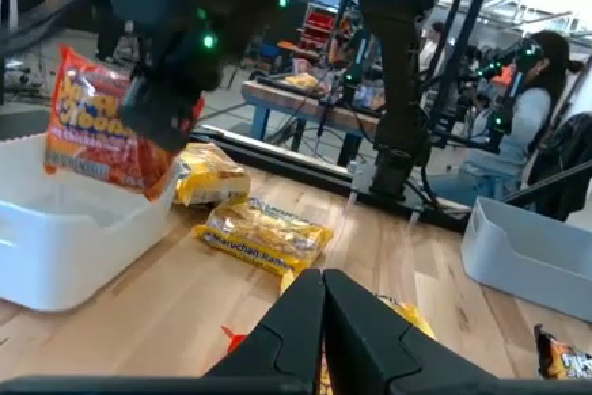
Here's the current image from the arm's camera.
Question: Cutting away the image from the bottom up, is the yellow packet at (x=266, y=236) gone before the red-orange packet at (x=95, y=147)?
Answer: Yes

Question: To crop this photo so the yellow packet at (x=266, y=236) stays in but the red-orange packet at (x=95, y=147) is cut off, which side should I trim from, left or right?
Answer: Left

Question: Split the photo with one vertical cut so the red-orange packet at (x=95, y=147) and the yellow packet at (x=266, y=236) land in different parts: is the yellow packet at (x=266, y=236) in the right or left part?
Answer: Right

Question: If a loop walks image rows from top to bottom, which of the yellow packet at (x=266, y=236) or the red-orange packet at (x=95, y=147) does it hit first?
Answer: The red-orange packet

